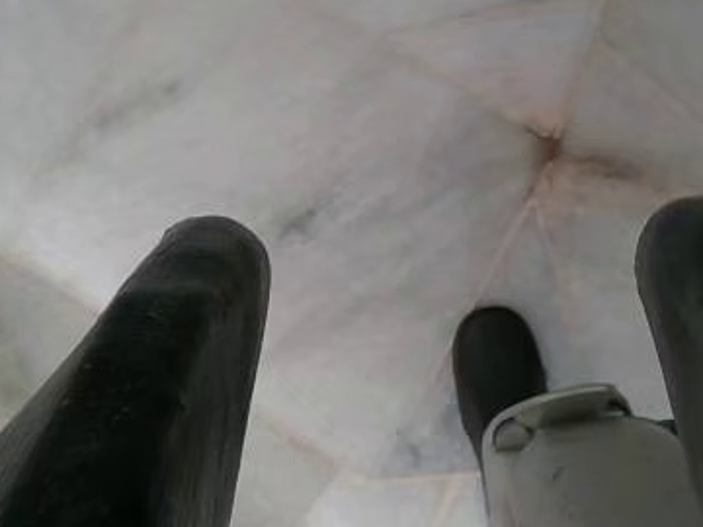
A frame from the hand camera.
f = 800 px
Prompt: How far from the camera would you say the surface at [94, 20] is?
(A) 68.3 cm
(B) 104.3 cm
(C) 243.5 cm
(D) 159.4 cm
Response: (A)

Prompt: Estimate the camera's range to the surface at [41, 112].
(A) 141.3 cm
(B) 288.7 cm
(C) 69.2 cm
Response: (C)

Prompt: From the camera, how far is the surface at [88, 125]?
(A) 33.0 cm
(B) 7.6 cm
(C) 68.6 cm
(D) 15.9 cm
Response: (C)

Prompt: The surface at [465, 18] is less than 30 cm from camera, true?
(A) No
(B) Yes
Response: (A)

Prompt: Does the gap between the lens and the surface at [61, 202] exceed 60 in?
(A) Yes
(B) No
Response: (B)

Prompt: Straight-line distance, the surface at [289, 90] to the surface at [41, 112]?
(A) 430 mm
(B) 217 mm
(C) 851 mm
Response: (B)

